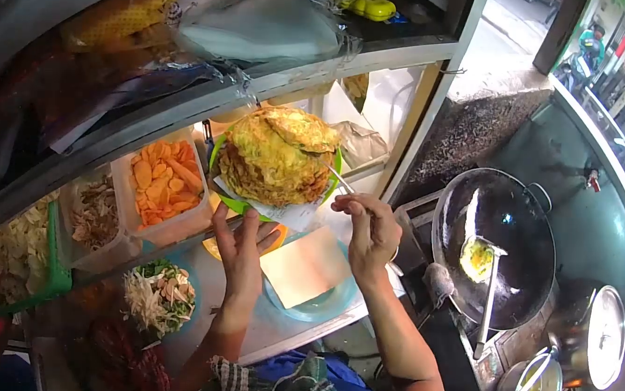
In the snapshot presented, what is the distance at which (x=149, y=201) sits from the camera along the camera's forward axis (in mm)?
417

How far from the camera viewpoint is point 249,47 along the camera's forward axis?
20.0 cm

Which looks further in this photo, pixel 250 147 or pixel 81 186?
pixel 81 186

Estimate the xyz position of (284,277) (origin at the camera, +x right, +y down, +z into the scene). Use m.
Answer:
(-0.063, 0.190, 0.645)

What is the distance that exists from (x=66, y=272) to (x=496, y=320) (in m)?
0.992

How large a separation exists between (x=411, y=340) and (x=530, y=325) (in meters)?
0.663

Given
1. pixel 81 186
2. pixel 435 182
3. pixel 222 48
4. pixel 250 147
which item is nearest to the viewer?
pixel 222 48

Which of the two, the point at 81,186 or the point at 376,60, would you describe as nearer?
the point at 376,60

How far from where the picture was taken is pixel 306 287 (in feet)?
2.157

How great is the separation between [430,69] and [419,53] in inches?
3.18

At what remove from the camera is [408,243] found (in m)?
0.785

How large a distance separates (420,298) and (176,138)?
2.586 feet

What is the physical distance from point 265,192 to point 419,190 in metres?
0.605

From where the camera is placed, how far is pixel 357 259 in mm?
356

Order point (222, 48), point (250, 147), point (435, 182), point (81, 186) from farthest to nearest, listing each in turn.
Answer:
point (435, 182) → point (81, 186) → point (250, 147) → point (222, 48)

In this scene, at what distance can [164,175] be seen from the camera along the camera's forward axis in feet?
1.434

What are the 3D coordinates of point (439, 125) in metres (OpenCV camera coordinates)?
(0.278, -0.153, 0.570)

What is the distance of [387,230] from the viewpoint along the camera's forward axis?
1.068 ft

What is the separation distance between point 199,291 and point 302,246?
0.894 feet

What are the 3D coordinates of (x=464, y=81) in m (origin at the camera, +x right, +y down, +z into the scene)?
(0.357, -0.266, 0.564)

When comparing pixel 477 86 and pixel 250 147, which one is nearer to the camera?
pixel 250 147

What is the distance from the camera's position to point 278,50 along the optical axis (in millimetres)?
202

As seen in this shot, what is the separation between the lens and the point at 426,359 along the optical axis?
351 mm
